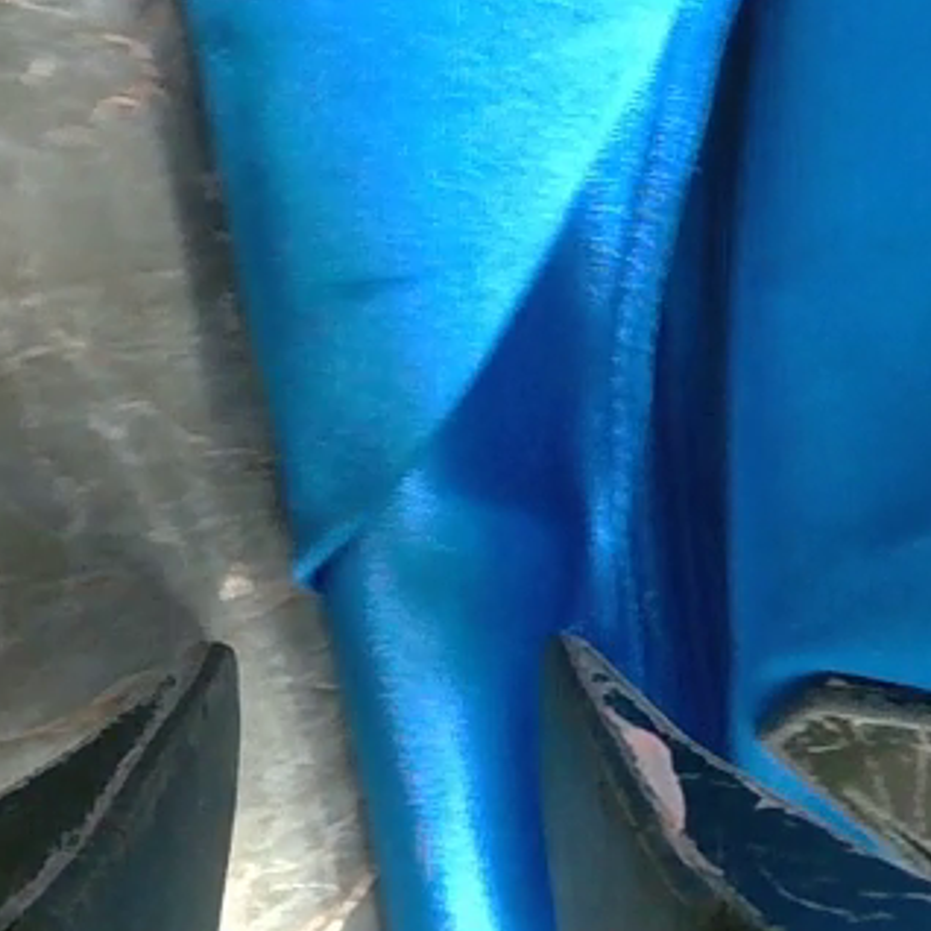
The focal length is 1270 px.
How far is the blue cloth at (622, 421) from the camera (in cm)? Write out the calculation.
True span ≈ 11.2 cm
Edge pixels: (194, 34), (917, 687)
Span in the image = √((917 − 194)² + (687 − 34)²) = 974 px
Depth = focal length × true span ÷ span in the image = 1270 × 11.2 ÷ 974 = 14.6 cm
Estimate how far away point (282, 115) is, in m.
0.124
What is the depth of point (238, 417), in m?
0.143
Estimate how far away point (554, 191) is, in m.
0.139
